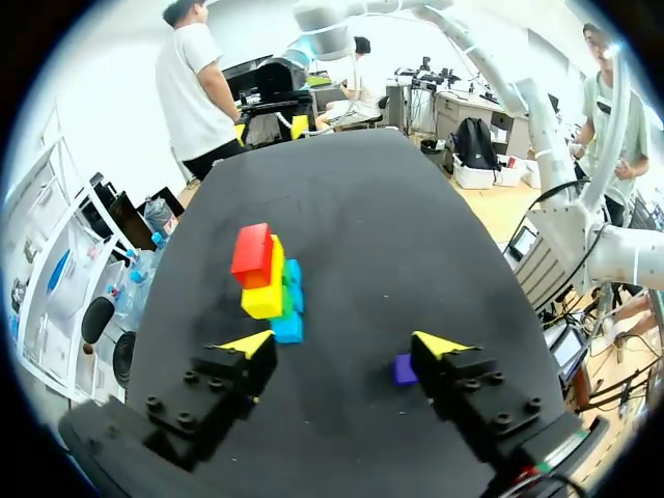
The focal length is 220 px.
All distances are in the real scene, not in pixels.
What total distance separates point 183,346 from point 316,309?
22.5cm

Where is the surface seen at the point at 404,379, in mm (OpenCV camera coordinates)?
(62, 125, 186)

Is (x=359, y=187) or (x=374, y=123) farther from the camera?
(x=374, y=123)

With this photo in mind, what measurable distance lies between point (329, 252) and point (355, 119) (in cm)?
186.6

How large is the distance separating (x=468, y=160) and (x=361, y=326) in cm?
183.4

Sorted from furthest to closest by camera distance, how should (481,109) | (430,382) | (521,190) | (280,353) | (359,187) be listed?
(521,190) → (481,109) → (359,187) → (280,353) → (430,382)

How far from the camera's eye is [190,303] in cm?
29.9

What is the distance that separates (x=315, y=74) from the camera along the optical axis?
193.7 centimetres

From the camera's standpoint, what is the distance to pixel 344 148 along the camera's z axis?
592mm

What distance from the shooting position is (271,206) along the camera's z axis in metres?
0.439

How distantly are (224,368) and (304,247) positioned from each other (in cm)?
29.4

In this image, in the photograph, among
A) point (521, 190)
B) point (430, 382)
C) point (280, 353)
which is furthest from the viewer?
point (521, 190)

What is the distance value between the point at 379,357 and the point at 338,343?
5.1cm

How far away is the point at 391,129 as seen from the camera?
68.9 centimetres

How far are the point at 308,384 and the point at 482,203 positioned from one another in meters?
1.868

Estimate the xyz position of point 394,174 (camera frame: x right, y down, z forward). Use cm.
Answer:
(12.2, -18.3, 47.5)

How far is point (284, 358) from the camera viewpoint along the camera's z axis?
0.240 metres

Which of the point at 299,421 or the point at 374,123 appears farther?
the point at 374,123

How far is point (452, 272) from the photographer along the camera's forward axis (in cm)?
29.4

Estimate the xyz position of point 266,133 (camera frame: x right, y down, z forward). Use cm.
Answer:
(-110.4, -175.0, 269.7)

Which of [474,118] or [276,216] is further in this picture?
[474,118]

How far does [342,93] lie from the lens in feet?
6.787

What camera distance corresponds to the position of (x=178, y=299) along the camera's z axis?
306 millimetres
